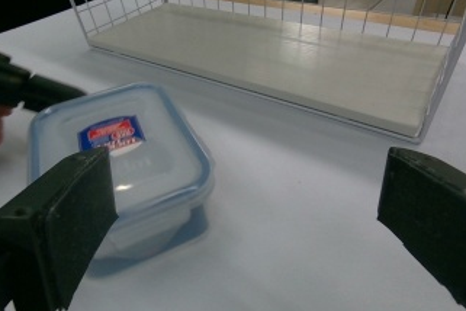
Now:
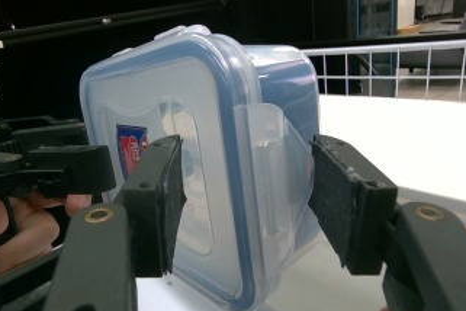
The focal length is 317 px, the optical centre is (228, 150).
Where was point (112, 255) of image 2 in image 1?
on the gripper
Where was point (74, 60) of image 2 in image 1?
out of view
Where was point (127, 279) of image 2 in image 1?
on the gripper
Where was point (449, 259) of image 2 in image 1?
on the gripper
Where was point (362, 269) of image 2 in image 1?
on the gripper
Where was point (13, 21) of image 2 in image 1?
out of view
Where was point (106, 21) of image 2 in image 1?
out of view
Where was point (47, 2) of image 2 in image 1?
out of view
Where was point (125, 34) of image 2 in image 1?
out of view
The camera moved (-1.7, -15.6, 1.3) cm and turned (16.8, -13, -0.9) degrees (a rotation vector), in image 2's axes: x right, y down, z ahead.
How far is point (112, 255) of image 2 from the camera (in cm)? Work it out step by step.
Same point in image 1: it moves with the camera, so can't triangulate
Depth ≈ 5.6 cm
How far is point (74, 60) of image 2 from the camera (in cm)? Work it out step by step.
Same point in image 1: out of view, so can't triangulate
Depth ≈ 107.3 cm
